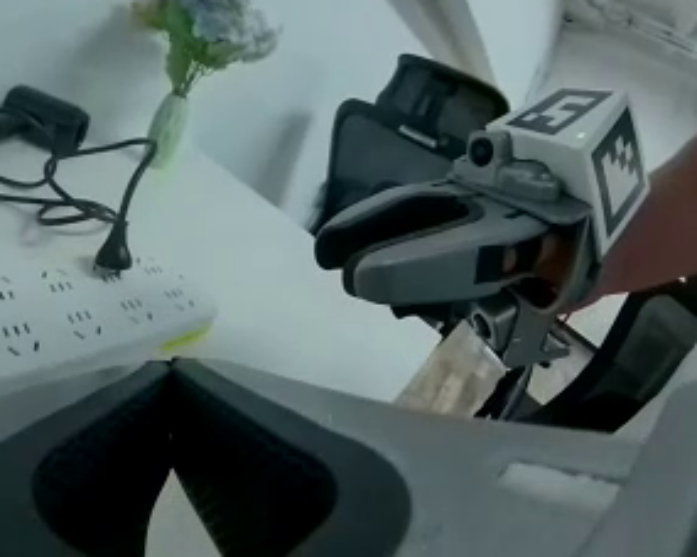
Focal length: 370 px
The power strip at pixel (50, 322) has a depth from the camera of 18cm.
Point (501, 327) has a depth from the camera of 25cm.
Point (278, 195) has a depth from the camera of 117cm.
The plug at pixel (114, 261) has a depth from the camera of 23cm.
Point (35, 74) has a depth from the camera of 35cm.
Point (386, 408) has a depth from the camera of 9cm.
